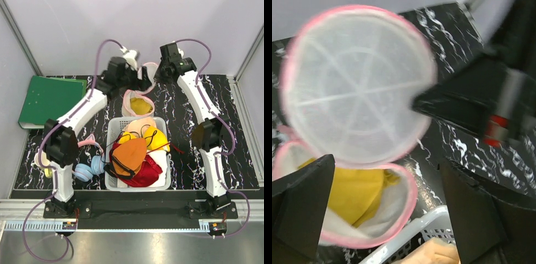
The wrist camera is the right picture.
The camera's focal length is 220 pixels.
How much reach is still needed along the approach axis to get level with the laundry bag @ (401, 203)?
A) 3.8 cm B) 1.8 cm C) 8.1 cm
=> A
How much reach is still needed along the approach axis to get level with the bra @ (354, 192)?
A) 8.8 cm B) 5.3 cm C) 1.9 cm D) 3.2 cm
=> B
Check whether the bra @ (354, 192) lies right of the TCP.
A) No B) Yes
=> A
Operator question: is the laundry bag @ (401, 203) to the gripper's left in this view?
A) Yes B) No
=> B
